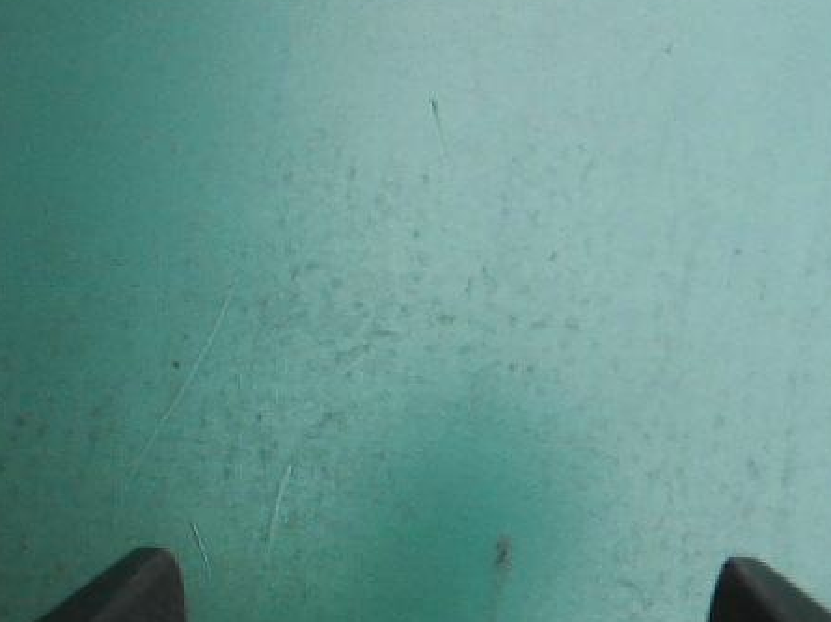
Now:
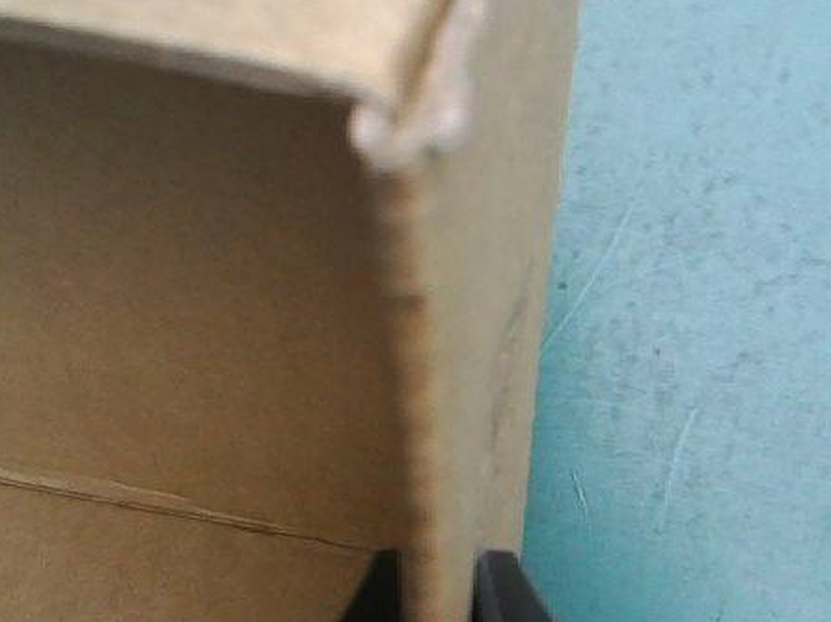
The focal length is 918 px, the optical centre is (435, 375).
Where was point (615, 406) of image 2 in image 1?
[226, 466]
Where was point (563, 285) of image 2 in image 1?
[176, 364]
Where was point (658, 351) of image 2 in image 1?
[260, 416]
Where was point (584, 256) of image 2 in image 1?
[193, 337]
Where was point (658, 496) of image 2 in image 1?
[265, 539]
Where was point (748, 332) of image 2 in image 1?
[331, 395]
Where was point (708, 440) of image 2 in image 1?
[304, 489]
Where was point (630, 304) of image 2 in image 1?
[235, 377]
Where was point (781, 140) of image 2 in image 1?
[352, 229]
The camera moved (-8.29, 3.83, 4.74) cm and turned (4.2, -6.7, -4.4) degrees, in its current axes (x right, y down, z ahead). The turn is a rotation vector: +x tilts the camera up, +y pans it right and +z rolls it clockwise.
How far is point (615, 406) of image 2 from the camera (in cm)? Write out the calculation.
Same point in image 1: (226, 466)
Lens distortion: small
Corrected for the turn = (226, 466) rotated by (-4.2, 6.7, 4.4) degrees = (326, 520)
Disparity in x = 326 − 615 = -289 px
Pixels from centre = 326 − 435 = -109 px
Depth = (focal length × move right − pixels from centre × move ahead) ÷ disparity = (918 × (-8.29) − (-109) × 4.74) ÷ (-289) = (-7610.22 − (-516.66)) ÷ (-289) = -7093.56 ÷ (-289) = 24.5 cm
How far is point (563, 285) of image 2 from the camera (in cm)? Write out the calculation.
Same point in image 1: (176, 364)
Lens distortion: small
Corrected for the turn = (176, 364) rotated by (-4.2, 6.7, 4.4) degrees = (287, 415)
Disparity in x = 287 − 563 = -276 px
Pixels from centre = 287 − 435 = -148 px
Depth = (focal length × move right − pixels from centre × move ahead) ÷ disparity = (918 × (-8.29) − (-148) × 4.74) ÷ (-276) = (-7610.22 − (-701.52)) ÷ (-276) = -6908.7 ÷ (-276) = 25.0 cm
